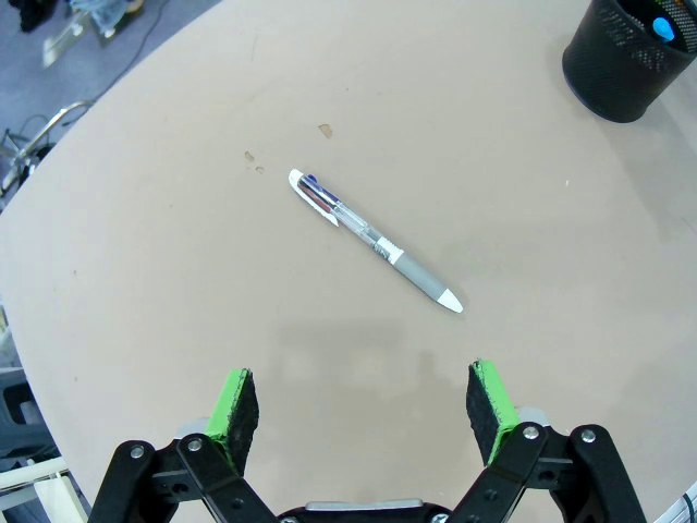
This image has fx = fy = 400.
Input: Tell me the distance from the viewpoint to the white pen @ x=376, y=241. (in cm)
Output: 24.3 centimetres
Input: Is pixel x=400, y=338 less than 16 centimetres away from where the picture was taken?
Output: No
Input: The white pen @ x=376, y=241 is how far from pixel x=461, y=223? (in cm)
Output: 5.6 centimetres
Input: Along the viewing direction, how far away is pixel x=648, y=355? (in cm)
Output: 21.4 centimetres
